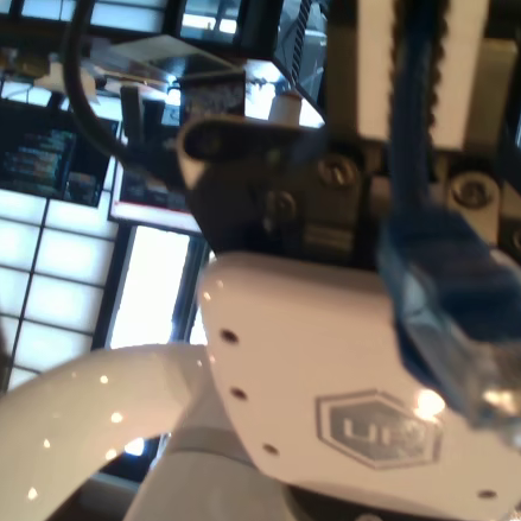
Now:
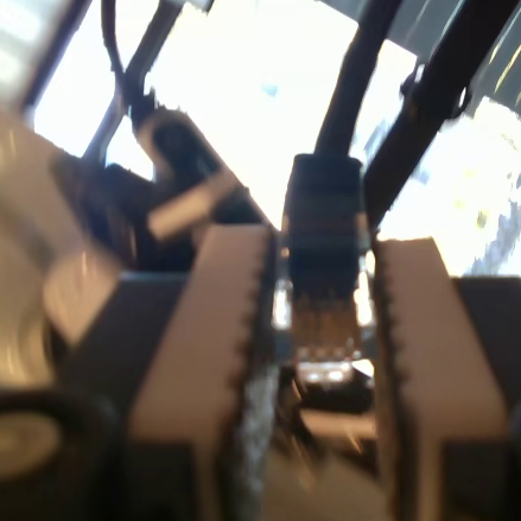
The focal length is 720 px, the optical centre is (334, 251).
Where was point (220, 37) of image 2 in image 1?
hidden
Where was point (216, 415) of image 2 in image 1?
on the gripper
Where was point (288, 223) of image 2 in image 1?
moved
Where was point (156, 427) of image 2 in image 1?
on the gripper
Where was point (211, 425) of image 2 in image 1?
on the gripper
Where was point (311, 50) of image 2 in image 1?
hidden
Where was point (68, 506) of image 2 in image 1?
on the gripper
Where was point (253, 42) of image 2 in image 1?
hidden
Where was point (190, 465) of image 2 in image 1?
on the gripper
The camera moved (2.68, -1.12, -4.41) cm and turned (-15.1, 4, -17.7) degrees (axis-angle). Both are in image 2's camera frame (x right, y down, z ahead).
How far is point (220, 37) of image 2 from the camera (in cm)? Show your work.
Match in image 1: hidden, so can't triangulate
Depth by eye ≈ 228.7 cm
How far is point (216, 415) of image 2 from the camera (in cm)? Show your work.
Match in image 1: it moves with the camera, so can't triangulate
Depth by eye ≈ 7.8 cm
